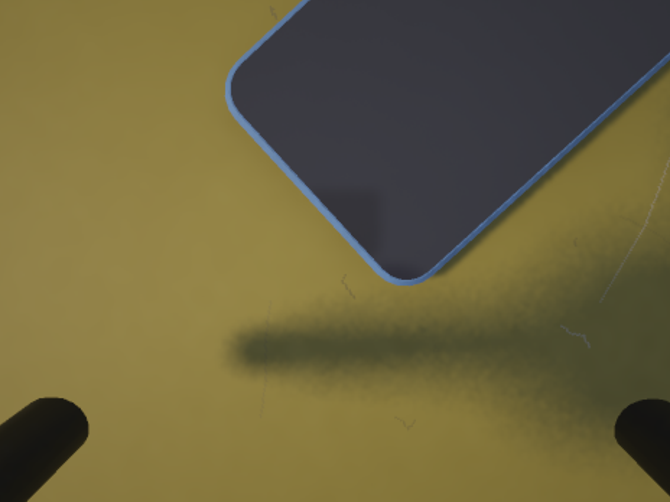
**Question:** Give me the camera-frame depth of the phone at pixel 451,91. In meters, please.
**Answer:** 0.102 m

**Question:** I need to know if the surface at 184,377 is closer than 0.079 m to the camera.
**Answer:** no

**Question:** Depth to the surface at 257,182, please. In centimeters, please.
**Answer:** 11.2 cm

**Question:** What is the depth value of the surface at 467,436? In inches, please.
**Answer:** 4.6 in

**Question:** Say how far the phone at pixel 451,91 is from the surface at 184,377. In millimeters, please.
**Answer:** 110 mm

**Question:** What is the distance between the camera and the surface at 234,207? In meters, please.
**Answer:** 0.112 m

